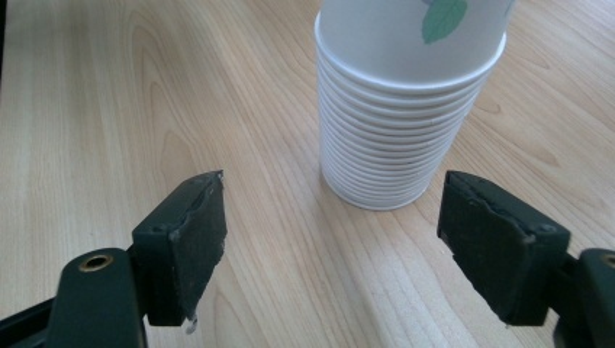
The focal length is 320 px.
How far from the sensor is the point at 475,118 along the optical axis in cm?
22.4

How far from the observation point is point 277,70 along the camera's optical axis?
0.858ft

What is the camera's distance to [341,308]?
166mm

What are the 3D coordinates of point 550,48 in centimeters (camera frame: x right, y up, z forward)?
(19.8, 10.2, 25.4)

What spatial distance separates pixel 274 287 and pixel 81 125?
0.20 m

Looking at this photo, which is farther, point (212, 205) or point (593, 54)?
point (593, 54)

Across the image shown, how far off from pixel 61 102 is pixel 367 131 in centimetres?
26.5

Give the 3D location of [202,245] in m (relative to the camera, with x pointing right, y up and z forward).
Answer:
(-0.027, -0.018, 0.080)

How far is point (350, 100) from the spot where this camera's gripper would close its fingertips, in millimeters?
37

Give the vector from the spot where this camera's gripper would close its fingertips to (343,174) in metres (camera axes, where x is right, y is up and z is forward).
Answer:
(0.011, 0.006, 0.061)

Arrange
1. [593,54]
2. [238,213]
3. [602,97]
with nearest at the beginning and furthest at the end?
[238,213]
[602,97]
[593,54]

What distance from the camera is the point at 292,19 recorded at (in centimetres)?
29.6

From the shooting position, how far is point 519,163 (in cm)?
20.3

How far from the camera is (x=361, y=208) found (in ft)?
0.64

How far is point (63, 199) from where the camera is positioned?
0.696ft

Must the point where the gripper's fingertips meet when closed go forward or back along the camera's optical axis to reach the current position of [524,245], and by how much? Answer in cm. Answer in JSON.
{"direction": "back", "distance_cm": 4.7}

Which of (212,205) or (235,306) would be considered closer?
(212,205)

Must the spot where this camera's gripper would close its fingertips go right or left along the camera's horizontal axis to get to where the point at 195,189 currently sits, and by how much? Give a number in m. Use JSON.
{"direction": "left", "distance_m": 0.039}

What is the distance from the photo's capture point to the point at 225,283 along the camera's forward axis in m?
0.18

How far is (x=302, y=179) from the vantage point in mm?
208

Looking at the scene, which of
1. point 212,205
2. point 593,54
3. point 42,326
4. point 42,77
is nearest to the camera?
point 42,326

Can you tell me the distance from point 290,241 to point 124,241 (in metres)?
0.10

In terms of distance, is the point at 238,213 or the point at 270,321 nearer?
the point at 270,321

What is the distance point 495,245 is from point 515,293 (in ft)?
0.04

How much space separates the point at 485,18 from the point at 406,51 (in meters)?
0.02

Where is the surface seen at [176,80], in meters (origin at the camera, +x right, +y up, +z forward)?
(-0.109, 0.078, 0.263)

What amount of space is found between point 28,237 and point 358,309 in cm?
21.0
